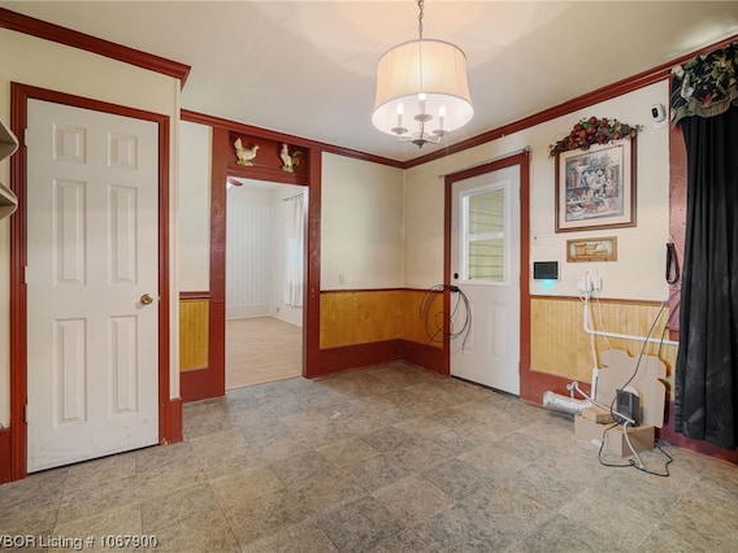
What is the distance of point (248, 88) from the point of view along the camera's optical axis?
112 inches

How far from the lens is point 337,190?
419cm

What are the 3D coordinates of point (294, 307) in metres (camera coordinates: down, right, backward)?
(0.60, -1.45, -7.19)

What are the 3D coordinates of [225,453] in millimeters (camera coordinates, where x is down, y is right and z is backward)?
(1129, -909, -2345)

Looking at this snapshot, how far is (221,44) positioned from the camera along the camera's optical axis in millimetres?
2284

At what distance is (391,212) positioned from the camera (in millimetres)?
4614

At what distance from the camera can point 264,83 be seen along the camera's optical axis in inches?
108

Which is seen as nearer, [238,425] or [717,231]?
[717,231]

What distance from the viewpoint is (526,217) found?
3.22 m

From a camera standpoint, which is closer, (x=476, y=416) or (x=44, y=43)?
(x=44, y=43)

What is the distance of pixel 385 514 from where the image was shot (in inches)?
68.7

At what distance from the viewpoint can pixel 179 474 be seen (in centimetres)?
211

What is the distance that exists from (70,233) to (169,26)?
1.33 metres

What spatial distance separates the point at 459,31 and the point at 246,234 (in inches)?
265

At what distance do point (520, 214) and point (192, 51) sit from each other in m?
2.81

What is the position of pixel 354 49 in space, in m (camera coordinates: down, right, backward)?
(-1.41, -0.09, -2.27)

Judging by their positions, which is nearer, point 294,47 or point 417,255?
point 294,47

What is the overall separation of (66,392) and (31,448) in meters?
0.32

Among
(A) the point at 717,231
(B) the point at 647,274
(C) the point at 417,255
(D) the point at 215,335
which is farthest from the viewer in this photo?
(C) the point at 417,255

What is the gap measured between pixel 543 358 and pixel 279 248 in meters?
6.14

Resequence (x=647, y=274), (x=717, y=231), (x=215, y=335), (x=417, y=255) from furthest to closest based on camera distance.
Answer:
(x=417, y=255) → (x=215, y=335) → (x=647, y=274) → (x=717, y=231)

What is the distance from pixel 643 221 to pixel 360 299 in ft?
9.26

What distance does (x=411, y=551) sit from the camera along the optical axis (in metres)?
1.52
